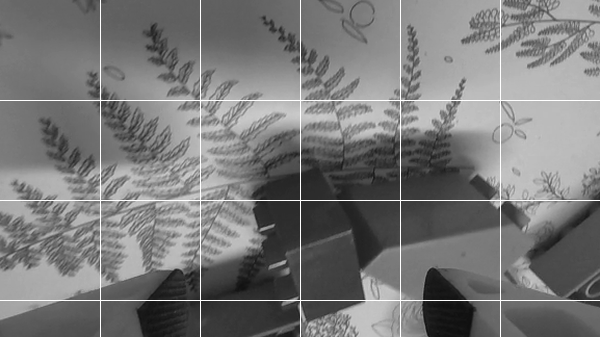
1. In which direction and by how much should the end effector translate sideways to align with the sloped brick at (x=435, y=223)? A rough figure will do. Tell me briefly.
Should be 4 centimetres right.
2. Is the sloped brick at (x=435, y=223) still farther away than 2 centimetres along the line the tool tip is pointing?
yes
